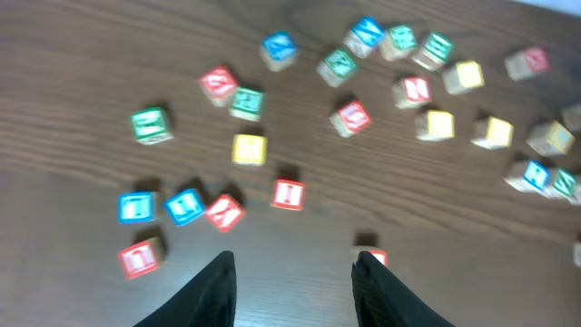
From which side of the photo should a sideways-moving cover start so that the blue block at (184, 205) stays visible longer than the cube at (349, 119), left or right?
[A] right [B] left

[A] right

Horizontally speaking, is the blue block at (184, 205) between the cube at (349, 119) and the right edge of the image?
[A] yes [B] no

[B] no

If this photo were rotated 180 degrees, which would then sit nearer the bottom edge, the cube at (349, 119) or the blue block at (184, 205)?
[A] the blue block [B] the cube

[B] the cube

